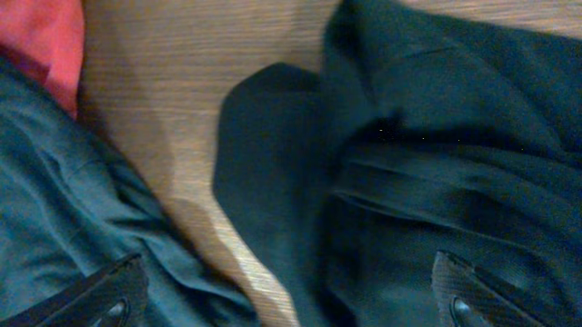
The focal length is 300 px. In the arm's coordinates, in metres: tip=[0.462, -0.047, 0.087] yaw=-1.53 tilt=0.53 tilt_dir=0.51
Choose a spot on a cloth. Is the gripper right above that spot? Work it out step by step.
Cloth: at (41, 24)
Going straight down, the gripper lands at: (319, 231)
Offset right in the picture ≈ -0.199 m
Offset up in the picture ≈ 0.133 m
Picture right, in the arm's axes = (cos(yaw), sin(yaw)) = (cos(-1.53), sin(-1.53)) = (0.041, -0.999)
Picture up, in the arm's axes = (-sin(yaw), cos(yaw)) = (0.999, 0.041)
Move = offset right × picture right + offset up × picture up = -0.199 × (0.041, -0.999) + 0.133 × (0.999, 0.041) = (0.125, 0.204) m
Goal = tip + move = (0.462, -0.047) + (0.125, 0.204) = (0.587, 0.157) m
Length of the move = √(0.125² + 0.204²) = 0.239 m
Lined up (within 0.02 m)? 0.239 ≥ 0.02, so no
